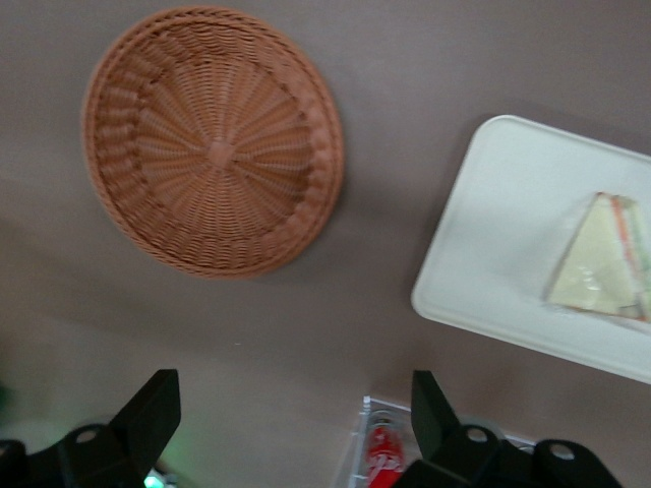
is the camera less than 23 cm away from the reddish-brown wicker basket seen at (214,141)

No.

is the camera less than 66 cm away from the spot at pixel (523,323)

Yes.

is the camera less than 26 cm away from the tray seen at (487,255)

No.

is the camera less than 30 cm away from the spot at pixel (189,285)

No.

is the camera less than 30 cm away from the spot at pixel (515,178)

No.

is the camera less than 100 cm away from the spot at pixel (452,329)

Yes.

